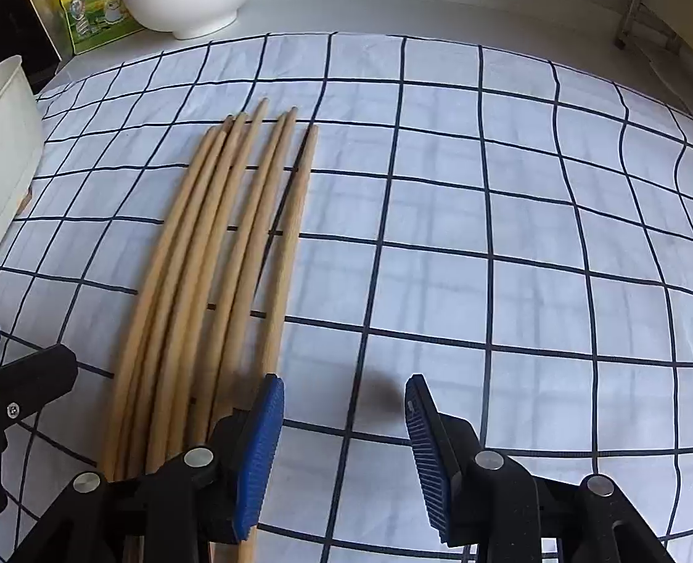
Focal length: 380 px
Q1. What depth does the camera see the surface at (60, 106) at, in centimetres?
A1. Somewhere near 25.3 centimetres.

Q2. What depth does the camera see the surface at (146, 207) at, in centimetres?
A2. Somewhere near 17.8 centimetres.

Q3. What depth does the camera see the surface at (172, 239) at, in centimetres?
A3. Somewhere near 16.3 centimetres.

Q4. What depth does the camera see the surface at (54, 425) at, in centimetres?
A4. Somewhere near 12.3 centimetres.

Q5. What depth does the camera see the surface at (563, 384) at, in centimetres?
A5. Somewhere near 12.4 centimetres.

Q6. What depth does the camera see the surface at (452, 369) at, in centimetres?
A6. Somewhere near 13.1 centimetres.

